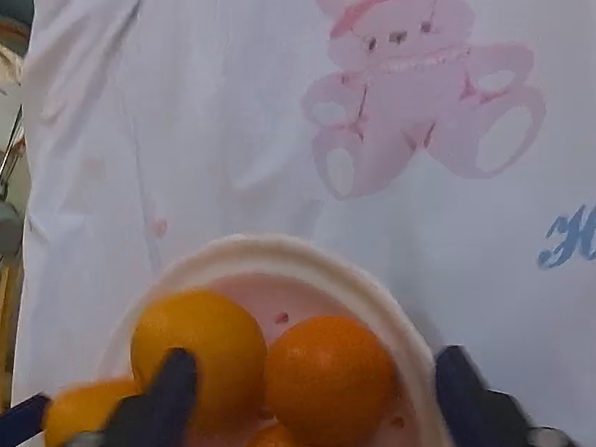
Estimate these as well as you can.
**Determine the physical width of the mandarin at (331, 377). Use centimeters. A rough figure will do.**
The estimated width of the mandarin at (331, 377) is 4 cm.

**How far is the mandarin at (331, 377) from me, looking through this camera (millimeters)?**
The distance between the lens and the mandarin at (331, 377) is 133 mm.

